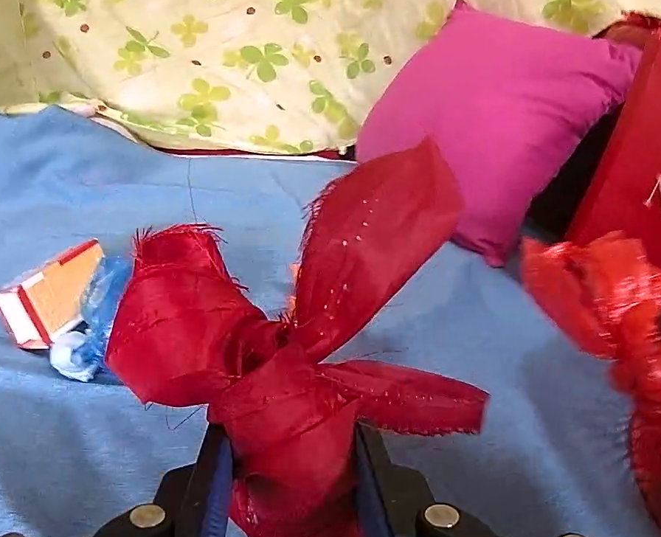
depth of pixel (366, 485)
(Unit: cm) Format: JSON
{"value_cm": 9.1}
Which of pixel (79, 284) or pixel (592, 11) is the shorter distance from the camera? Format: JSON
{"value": "pixel (79, 284)"}
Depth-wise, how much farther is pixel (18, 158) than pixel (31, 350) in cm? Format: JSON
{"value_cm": 21.3}
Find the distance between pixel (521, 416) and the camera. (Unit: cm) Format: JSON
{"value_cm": 30.8}
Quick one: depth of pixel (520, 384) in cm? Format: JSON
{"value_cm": 34.1}
